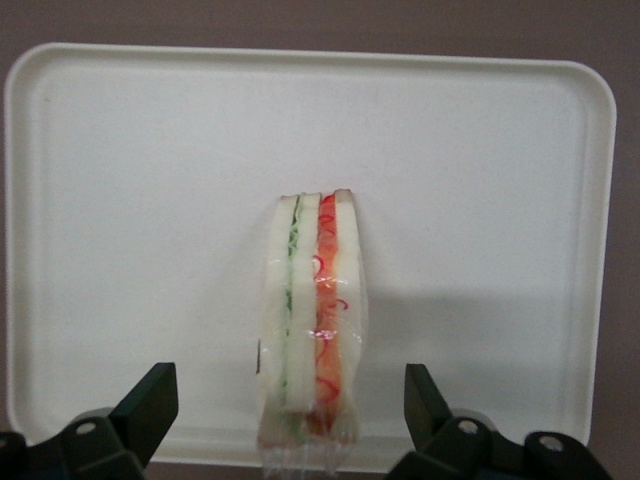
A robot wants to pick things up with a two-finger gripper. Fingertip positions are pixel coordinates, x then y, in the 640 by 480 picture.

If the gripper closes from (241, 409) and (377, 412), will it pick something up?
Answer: Yes

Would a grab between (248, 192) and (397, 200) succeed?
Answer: No

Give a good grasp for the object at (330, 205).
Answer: [[242, 307], [389, 309]]

